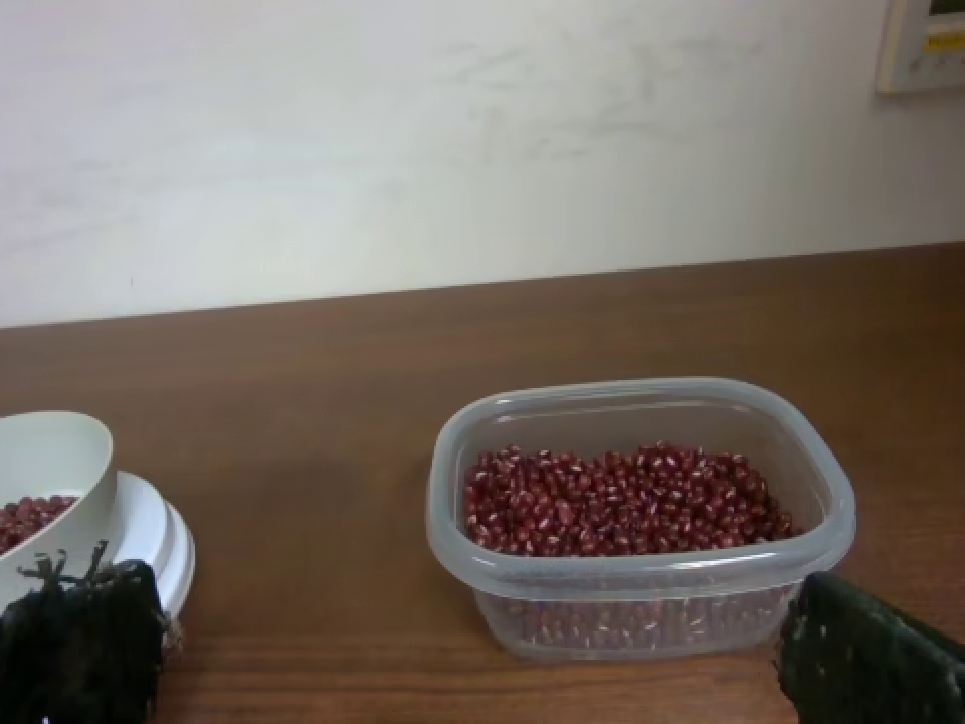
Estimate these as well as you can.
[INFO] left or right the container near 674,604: right
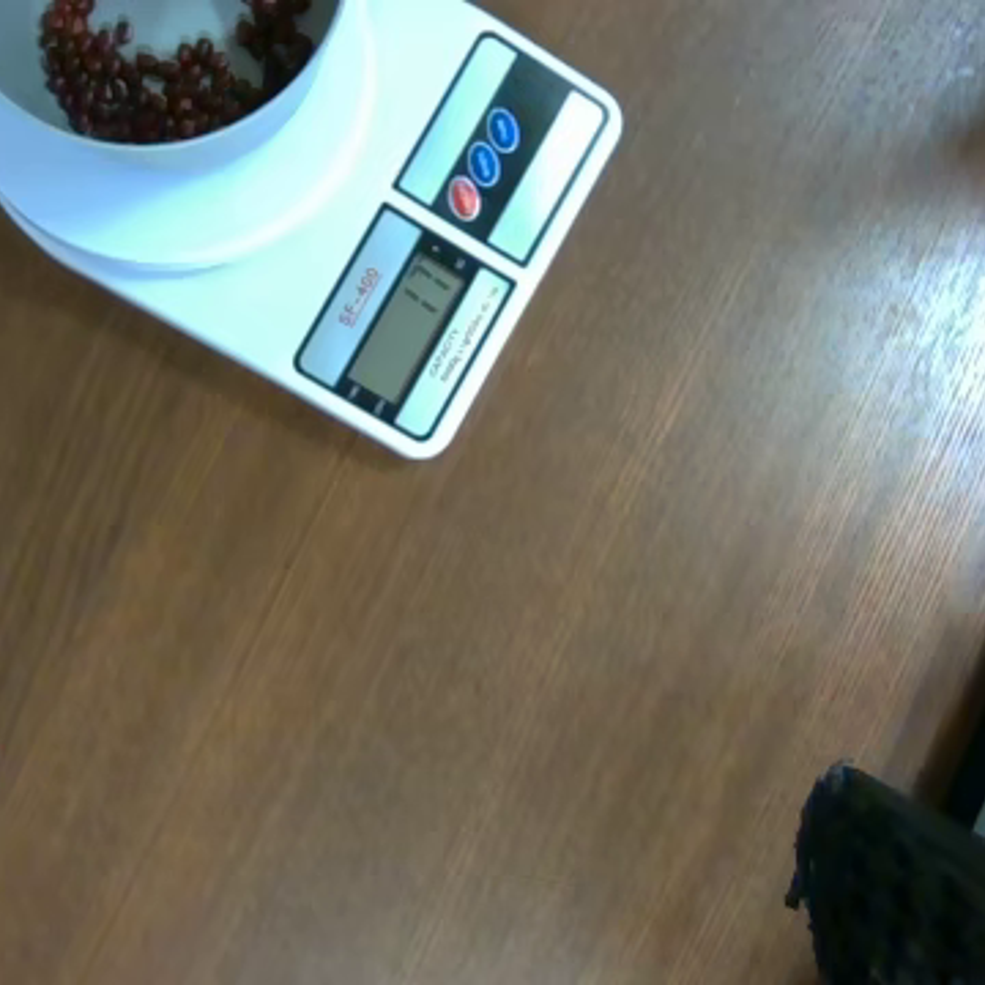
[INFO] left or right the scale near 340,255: left
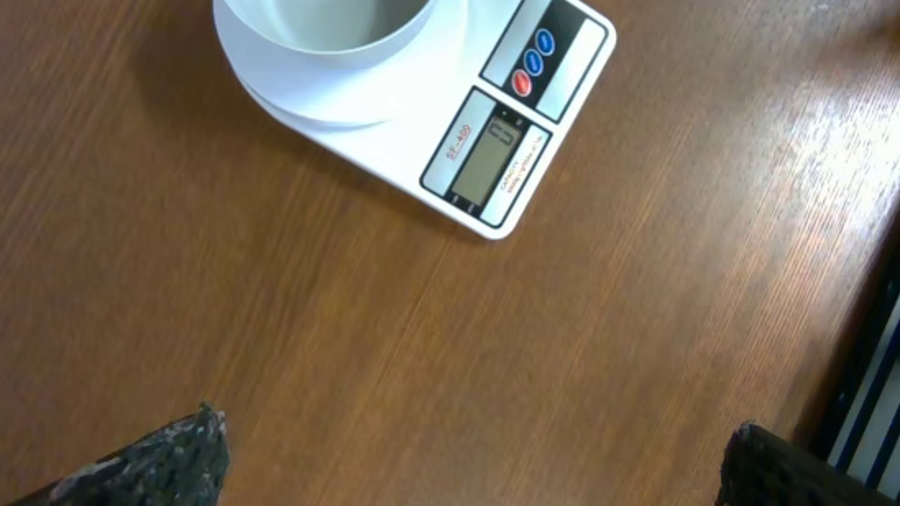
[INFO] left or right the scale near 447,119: left
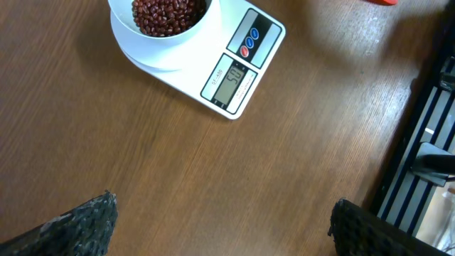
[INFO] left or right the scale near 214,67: left
